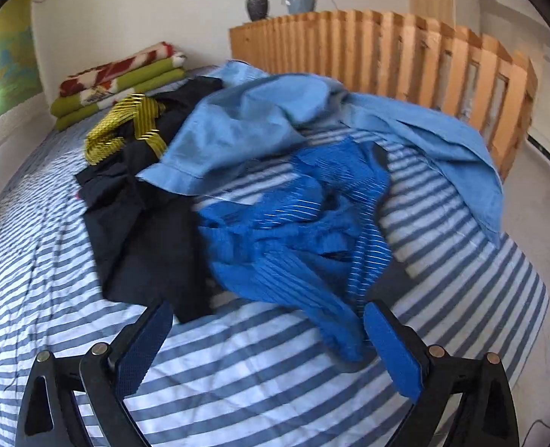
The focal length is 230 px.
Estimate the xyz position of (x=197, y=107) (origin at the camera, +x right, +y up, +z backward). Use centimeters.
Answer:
(-12.3, 18.9, -33.1)

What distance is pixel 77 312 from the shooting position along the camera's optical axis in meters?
0.172

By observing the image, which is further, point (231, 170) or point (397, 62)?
point (397, 62)

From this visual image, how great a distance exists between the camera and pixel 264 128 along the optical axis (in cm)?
31.2

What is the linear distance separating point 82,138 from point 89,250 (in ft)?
2.330

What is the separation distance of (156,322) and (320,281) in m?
0.118

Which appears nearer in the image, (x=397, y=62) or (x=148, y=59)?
(x=397, y=62)

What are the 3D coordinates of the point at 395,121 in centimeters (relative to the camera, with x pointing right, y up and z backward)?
(19.8, 16.8, -31.8)

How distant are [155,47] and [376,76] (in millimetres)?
1379

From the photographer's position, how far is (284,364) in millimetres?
150

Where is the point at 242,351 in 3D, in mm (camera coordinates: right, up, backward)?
(-24, -98, -158)

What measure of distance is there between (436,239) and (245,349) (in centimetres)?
23.5

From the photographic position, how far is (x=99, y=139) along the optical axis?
1.027ft

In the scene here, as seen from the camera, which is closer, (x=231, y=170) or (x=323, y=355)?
(x=323, y=355)

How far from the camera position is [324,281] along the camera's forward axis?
0.170m

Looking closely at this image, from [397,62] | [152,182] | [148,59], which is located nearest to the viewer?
[152,182]

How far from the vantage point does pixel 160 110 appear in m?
0.334

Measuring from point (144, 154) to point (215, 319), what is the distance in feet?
0.836

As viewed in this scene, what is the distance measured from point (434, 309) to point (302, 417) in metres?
0.147

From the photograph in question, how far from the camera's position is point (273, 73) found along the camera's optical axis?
806 millimetres

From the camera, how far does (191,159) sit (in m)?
0.267

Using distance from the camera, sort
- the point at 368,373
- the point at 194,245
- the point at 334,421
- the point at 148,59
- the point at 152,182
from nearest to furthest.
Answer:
the point at 334,421
the point at 368,373
the point at 194,245
the point at 152,182
the point at 148,59

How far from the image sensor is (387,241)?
0.227 meters
